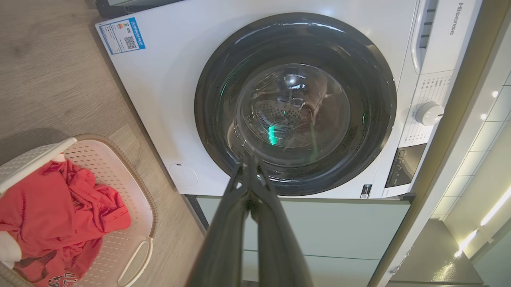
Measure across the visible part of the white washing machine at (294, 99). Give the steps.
Physical size: about 83.3 cm
Edges: (131, 99), (447, 99)
Apparent size = 447 - 131 = 316 px
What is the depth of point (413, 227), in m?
0.699
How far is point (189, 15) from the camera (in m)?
0.414
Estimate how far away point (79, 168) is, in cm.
39.7
